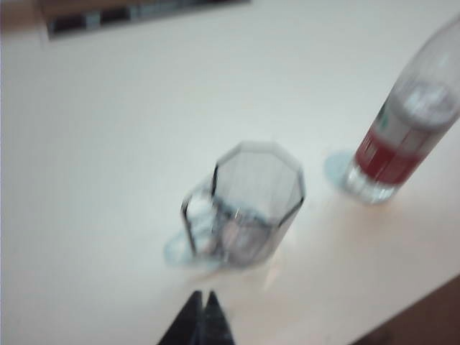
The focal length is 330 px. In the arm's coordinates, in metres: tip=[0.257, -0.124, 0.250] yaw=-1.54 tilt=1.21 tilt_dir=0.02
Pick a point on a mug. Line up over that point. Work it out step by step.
Mug: at (248, 205)
Where the gripper would land: below the image
Error right in the image ~ 0.030 m
Error up in the image ~ 0.184 m
Image right, in the arm's axes = (cos(yaw), sin(yaw)) = (cos(-1.54), sin(-1.54)) = (0.031, -1.000)
Image up, in the arm's axes = (-sin(yaw), cos(yaw)) = (1.000, 0.031)
Move = error right * image right + error up * image up = 0.030 * (0.031, -1.000) + 0.184 * (1.000, 0.031) = (0.185, -0.024) m
Goal = tip + move = (0.257, -0.124) + (0.185, -0.024) = (0.442, -0.148) m
Distance to move = sqrt(0.185**2 + (-0.024)**2) = 0.187 m
Lined up to begin with (within 0.02 m)? 0.187 >= 0.02, so no
